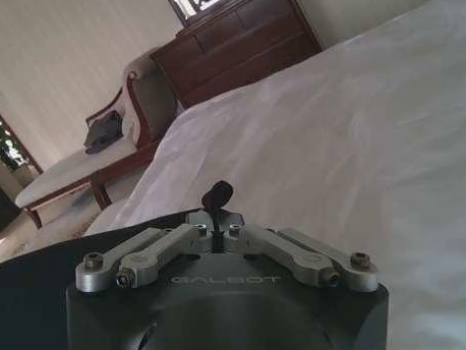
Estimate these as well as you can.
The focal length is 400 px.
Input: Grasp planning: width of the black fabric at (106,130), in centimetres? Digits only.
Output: 40.2
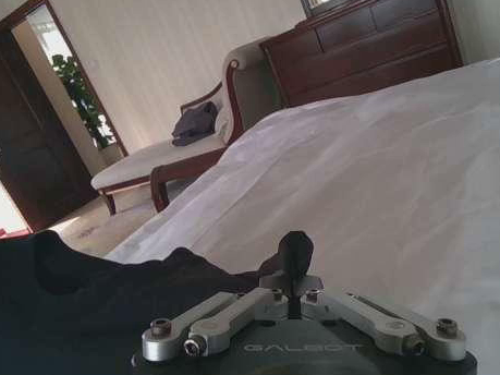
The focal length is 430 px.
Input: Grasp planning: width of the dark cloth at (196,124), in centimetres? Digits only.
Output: 39.5
